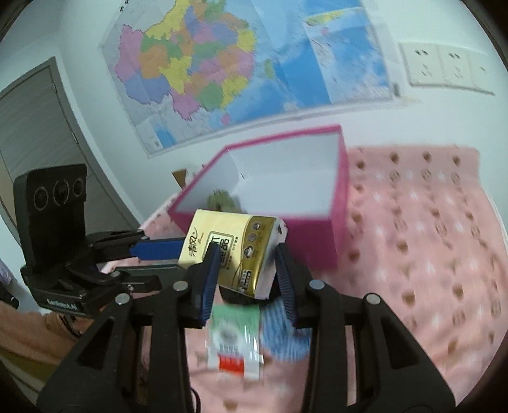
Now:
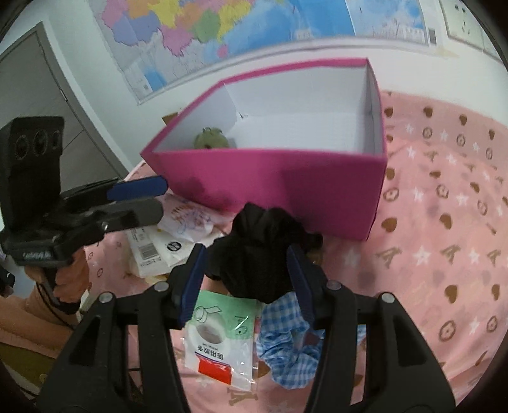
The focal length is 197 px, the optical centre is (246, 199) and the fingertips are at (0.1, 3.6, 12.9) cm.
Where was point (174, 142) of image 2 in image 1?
[191, 203]
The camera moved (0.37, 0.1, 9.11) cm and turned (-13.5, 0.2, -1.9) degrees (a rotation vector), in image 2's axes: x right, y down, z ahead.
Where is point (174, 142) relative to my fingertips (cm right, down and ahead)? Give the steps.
Match in image 1: (191, 203)
Lens distortion: too large to triangulate
Estimated depth: about 29.6 cm
Right of the camera: about -11.8 cm
Down from the camera: about -9.3 cm
From the fingertips = (right, down, depth) - fingertips = (-11.8, -9.3, 29.6) - (0.1, 3.6, 12.9) = (-11.9, -12.9, 16.7) cm
Between the fingers? no
